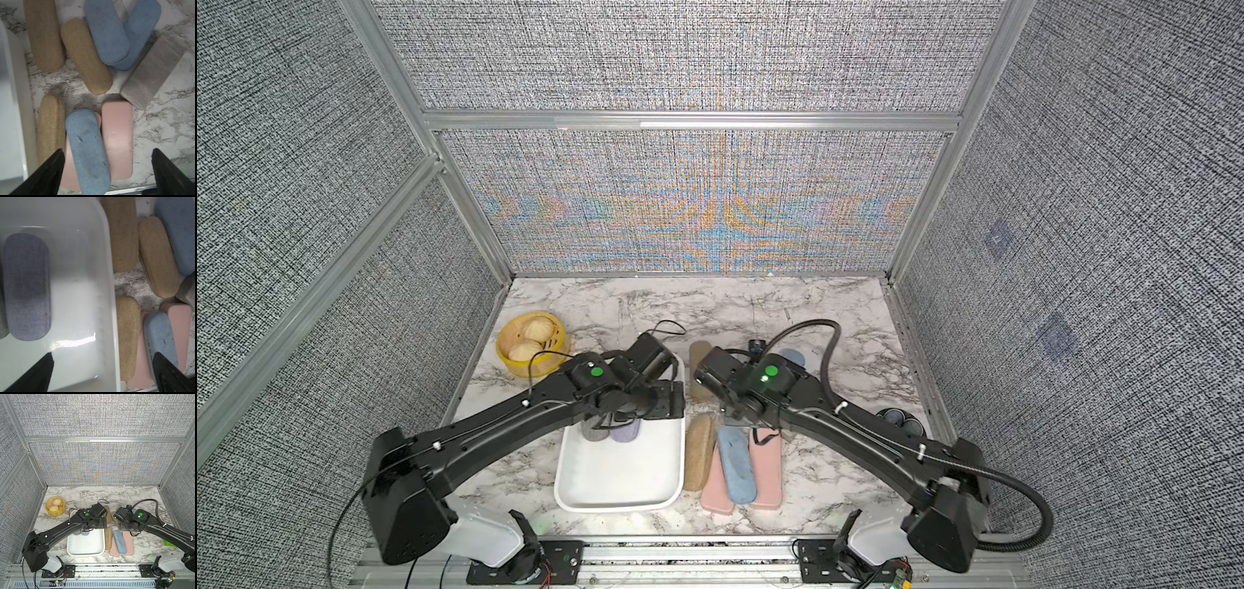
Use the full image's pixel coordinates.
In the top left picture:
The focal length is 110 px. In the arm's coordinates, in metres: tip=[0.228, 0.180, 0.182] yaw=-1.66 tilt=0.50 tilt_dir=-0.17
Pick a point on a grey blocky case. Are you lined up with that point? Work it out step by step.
Grey blocky case: pixel (152, 70)
Where the gripper would land: (106, 122)
Offset right in the image ~ 0.100 m
Offset up in the image ~ 0.105 m
Image right, in the arm's axes = (cos(yaw), sin(yaw)) = (cos(-1.66), sin(-1.66)) = (-0.089, -0.996)
Image up, in the arm's axes = (-sin(yaw), cos(yaw)) = (0.996, -0.089)
Move = offset right * image right + offset up * image up = 0.100 * (-0.089, -0.996) + 0.105 * (0.996, -0.089) = (0.096, -0.109) m
Target = tip + move = (0.228, 0.180) + (0.096, -0.109) = (0.324, 0.071) m
Length of the move = sqrt(0.096**2 + (-0.109)**2) = 0.145 m
Lined up (within 0.02 m)? 0.145 >= 0.02, so no
